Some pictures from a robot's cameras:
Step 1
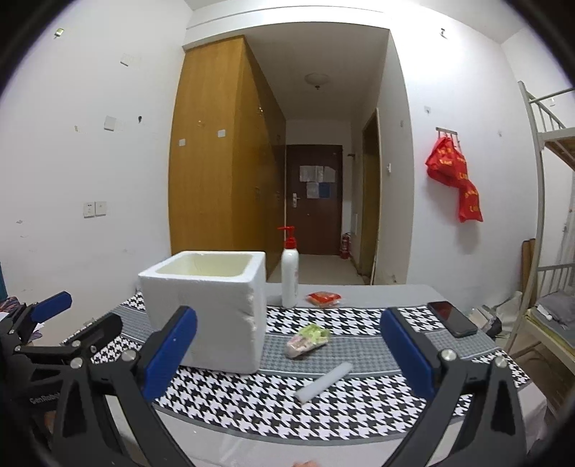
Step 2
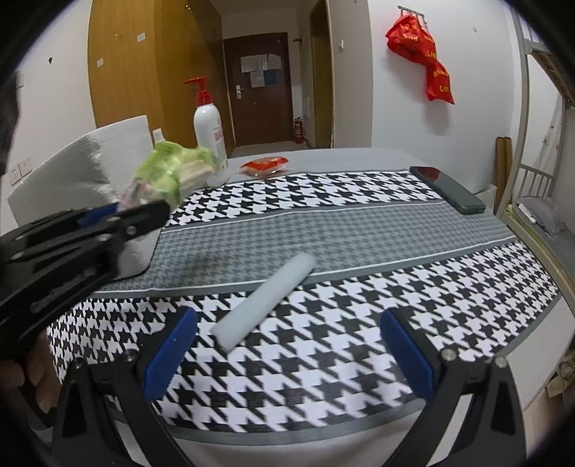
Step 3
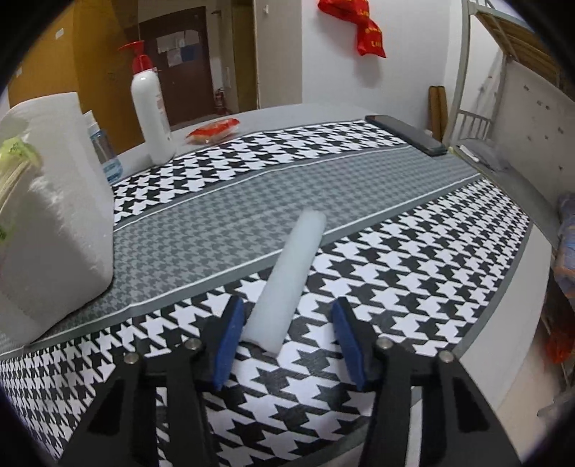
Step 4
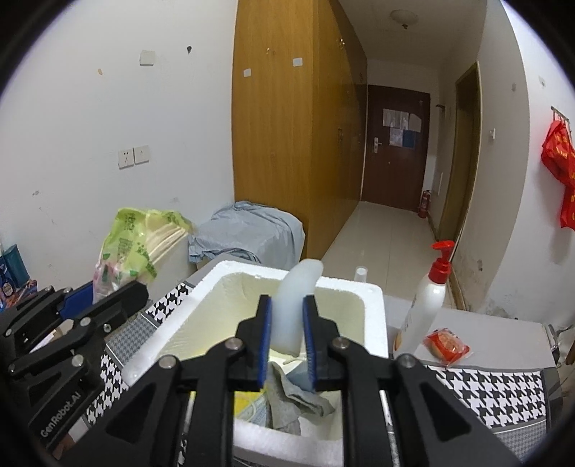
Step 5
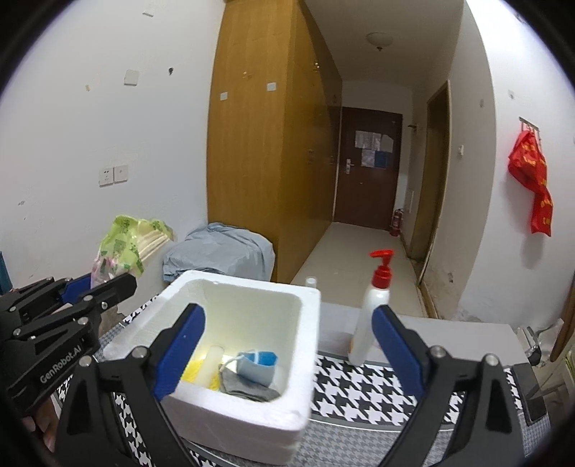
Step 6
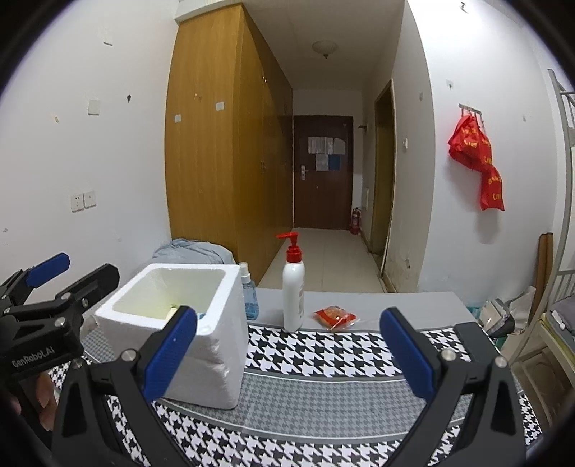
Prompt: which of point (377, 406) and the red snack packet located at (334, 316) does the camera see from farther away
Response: the red snack packet located at (334, 316)

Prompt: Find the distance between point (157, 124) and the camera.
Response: 1.22 m

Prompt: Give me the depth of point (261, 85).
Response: 1.65 m

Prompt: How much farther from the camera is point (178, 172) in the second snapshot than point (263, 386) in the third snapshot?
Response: 0.04 m

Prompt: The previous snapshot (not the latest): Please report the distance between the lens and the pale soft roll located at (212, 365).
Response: 0.24 m

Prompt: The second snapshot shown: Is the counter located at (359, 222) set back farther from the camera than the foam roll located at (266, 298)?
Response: yes

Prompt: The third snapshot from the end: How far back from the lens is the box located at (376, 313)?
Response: 0.17 m

